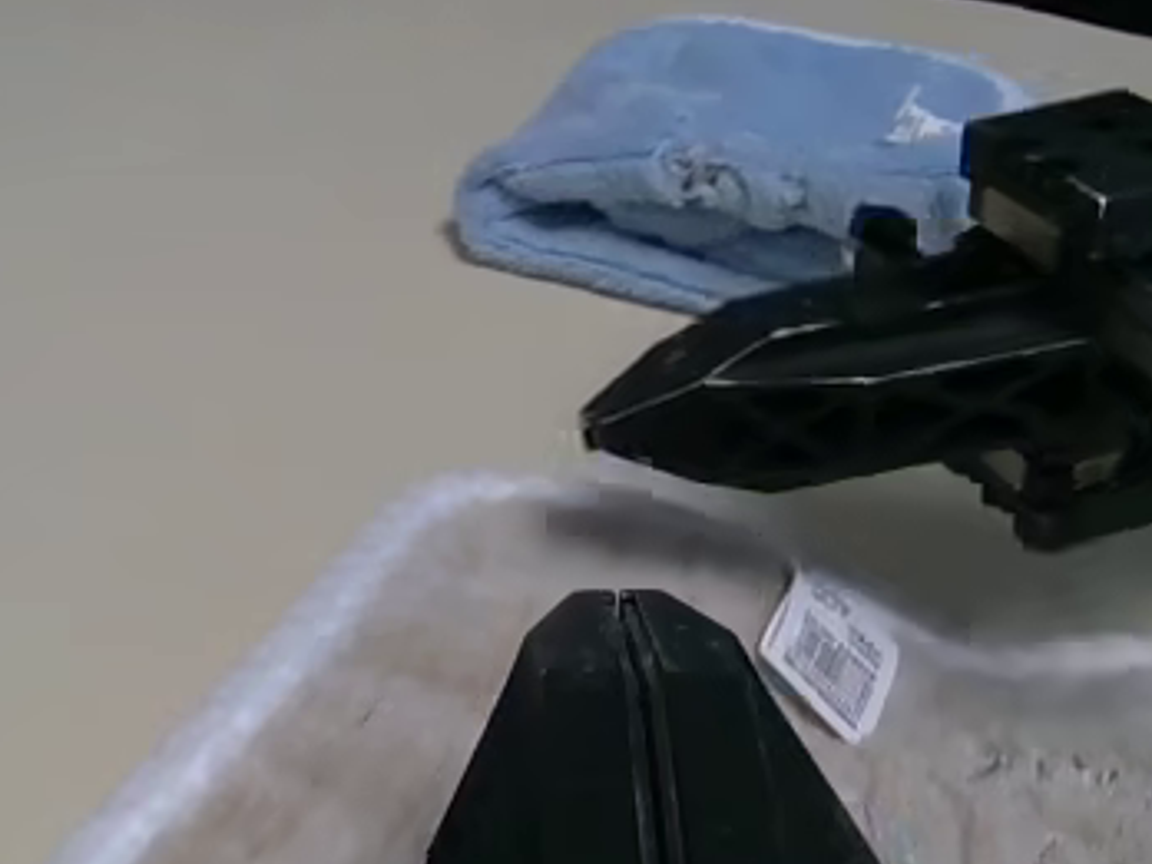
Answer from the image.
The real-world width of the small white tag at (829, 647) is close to 0.028 m.
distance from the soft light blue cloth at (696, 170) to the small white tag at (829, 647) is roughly 0.164 m
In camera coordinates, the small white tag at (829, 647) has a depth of 0.262 m.
